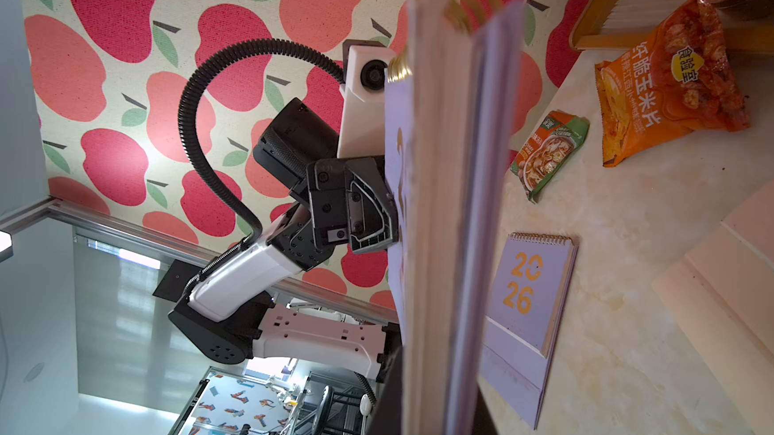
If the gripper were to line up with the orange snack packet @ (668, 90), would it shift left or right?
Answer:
right
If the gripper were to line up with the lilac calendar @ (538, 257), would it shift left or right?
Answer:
right
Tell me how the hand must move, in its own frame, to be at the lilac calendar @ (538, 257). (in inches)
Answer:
right: 6.2 in / down: 7.0 in / forward: 11.1 in
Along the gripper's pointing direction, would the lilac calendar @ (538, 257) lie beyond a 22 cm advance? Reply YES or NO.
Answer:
YES
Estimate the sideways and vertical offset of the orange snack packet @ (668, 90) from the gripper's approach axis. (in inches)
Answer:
right: 9.0 in / up: 1.7 in
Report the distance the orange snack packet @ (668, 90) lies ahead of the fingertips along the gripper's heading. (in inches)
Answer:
roughly 9.3 in
